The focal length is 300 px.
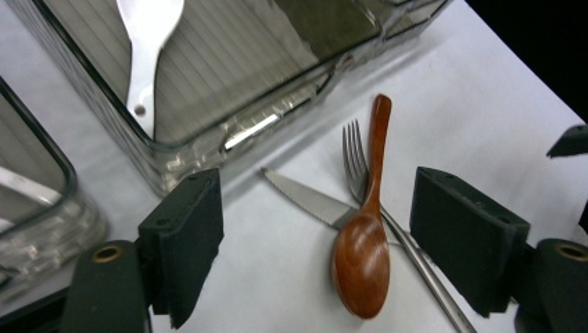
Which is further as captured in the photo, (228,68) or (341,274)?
(228,68)

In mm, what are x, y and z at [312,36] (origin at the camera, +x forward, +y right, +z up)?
(236, 15, 102)

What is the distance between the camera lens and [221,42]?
0.232 metres

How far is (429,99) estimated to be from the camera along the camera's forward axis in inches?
11.79

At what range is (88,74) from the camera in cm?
11.2

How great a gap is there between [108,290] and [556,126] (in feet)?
1.555

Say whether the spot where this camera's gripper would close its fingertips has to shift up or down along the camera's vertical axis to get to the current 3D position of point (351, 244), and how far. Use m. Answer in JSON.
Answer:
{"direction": "down", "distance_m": 0.041}

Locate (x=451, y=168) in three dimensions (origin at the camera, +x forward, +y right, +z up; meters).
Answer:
(0.274, 0.144, -0.002)

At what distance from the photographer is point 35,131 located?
0.159m

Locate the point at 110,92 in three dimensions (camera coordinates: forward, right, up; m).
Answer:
(0.112, -0.069, 0.028)

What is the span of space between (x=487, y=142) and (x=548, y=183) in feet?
0.277

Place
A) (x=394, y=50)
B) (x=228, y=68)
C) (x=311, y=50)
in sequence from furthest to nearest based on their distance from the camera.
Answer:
1. (x=394, y=50)
2. (x=311, y=50)
3. (x=228, y=68)

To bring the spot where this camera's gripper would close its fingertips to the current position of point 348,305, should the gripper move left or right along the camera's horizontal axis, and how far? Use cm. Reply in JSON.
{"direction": "right", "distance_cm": 2.1}

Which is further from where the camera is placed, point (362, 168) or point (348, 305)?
point (362, 168)

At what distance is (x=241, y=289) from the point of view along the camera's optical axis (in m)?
0.174

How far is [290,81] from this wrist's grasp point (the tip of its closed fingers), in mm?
57

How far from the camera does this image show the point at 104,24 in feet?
0.667

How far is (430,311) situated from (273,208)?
134 millimetres

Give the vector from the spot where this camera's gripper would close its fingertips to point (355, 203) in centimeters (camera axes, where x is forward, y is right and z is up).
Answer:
(10.9, 3.6, -1.9)

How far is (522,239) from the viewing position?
62 millimetres

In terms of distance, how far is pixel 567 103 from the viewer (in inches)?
15.86

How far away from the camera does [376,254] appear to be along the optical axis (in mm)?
193

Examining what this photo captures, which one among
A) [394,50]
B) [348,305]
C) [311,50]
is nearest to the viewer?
[348,305]

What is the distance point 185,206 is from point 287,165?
144 mm

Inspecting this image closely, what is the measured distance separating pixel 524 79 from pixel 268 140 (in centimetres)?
36.2

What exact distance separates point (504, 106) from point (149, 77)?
1.200 feet

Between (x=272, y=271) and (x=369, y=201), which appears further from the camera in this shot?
(x=369, y=201)
